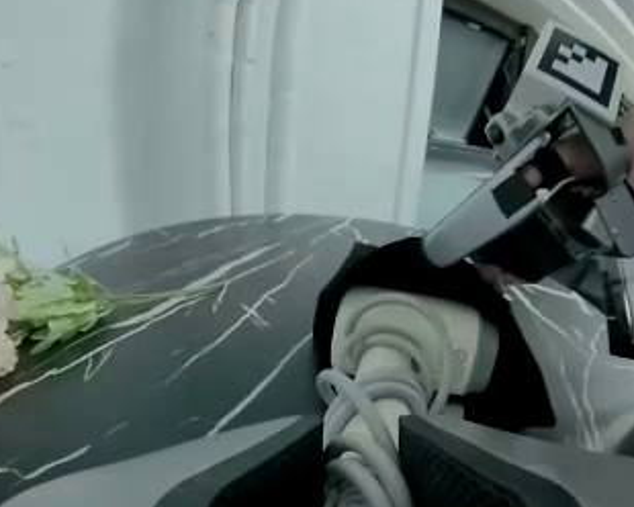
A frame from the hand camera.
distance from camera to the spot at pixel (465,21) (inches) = 50.8
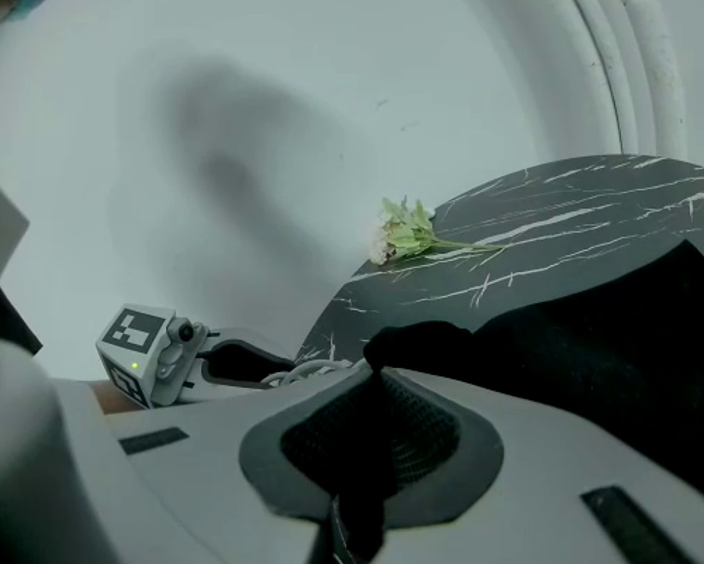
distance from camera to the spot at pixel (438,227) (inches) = 16.2
